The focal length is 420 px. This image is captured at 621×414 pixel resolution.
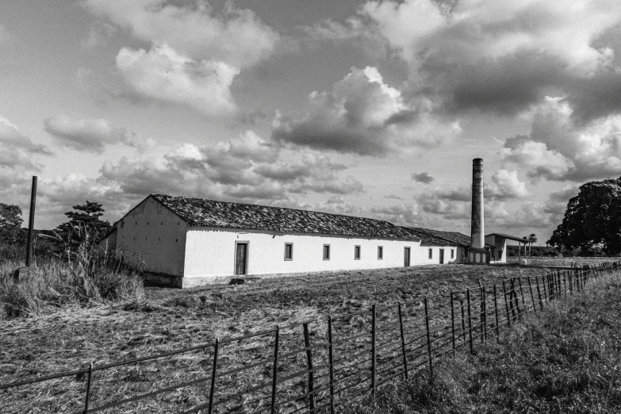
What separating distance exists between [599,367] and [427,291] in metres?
10.6

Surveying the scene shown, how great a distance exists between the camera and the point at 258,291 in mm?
17188

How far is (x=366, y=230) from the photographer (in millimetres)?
30922

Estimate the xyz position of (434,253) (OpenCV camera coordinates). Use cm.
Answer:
(1100, 413, 3719)

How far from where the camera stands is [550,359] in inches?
262

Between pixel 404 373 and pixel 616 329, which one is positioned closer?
pixel 404 373

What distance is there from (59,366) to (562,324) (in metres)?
9.70

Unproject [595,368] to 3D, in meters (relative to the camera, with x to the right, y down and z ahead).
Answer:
(4.06, 2.30, 5.96)

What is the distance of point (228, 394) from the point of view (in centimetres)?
580

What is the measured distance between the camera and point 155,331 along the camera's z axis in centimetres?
943

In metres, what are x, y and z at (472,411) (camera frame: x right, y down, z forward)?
(1.94, 2.45, 5.01)

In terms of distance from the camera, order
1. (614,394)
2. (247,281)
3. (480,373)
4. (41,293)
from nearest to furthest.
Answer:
(614,394), (480,373), (41,293), (247,281)

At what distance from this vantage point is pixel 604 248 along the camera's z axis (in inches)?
1607

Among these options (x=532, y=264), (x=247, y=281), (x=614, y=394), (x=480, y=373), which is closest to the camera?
(x=614, y=394)

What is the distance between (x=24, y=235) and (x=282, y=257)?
2612cm

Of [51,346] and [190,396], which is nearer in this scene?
[190,396]

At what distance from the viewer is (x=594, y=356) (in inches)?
259

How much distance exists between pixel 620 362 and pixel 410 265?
27969mm

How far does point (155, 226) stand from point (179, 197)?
7.30 ft

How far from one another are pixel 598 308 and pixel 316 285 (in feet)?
38.5

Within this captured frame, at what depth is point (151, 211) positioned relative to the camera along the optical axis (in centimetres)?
2184

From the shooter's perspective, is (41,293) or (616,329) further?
(41,293)

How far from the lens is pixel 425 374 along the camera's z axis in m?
5.99
